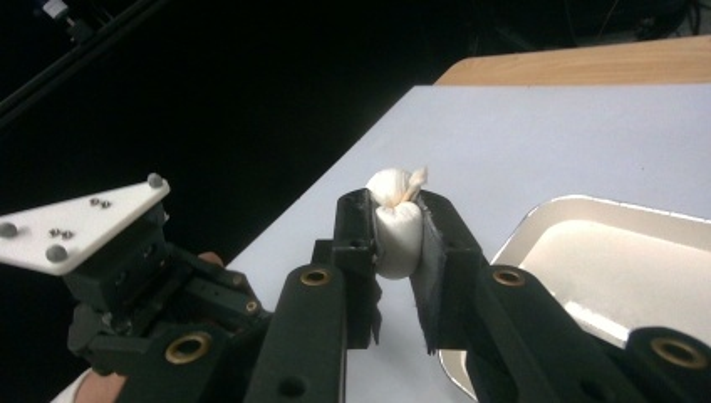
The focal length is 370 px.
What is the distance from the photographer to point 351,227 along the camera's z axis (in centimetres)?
8.6

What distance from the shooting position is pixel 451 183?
1.172 ft

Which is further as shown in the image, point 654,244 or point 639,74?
point 639,74

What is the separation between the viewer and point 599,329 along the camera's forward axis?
20.0 centimetres

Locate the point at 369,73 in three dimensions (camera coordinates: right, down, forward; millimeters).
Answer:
(46, -398, 1132)

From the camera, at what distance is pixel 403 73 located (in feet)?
3.94

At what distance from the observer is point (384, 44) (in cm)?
114.4

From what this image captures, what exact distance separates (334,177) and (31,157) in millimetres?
767

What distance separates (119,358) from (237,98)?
2.840 ft

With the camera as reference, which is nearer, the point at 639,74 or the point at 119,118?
the point at 639,74

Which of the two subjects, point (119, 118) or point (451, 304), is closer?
point (451, 304)

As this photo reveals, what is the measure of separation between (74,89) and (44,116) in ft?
0.29

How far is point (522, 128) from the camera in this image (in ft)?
1.18

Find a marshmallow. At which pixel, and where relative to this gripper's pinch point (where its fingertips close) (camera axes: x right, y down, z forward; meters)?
(396, 229), offset (0.002, 0.001, -0.018)

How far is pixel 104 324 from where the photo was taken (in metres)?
0.20

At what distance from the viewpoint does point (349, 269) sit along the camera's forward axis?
0.256ft

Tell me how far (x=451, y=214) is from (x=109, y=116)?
978mm

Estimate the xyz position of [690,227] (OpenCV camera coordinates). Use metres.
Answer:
(0.184, 0.014, 0.198)
